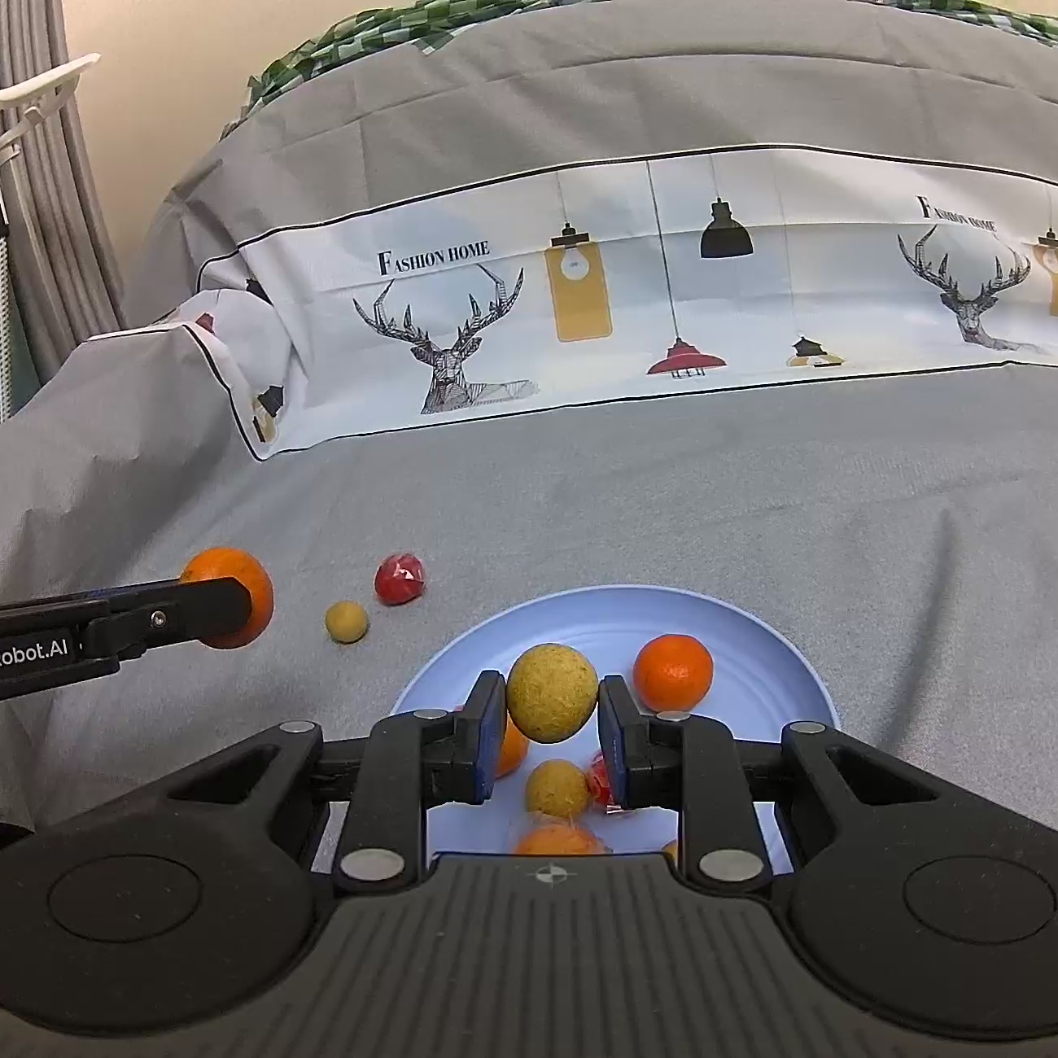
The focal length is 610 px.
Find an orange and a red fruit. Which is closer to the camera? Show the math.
Orange: pixel (674, 666), depth ≈ 26.5 cm
Red fruit: pixel (398, 582), depth ≈ 37.0 cm
Compare the depths: 26.5 < 37.0
Answer: orange
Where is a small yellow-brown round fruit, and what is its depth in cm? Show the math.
Pixel: (552, 684)
Edges: (543, 743), (557, 645)
Span in pixels = √((557 - 543)² + (743 - 645)²) = 99 px
Physical span ≈ 2.4 cm
Distance from the camera = focal length · physical span / span in pixels = 610 · 2.4 / 99 = 14.8 cm
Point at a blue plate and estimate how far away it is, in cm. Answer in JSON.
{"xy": [764, 684], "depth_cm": 26.8}
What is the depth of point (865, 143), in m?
0.502
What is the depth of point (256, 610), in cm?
20.4
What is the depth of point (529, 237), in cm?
61.0
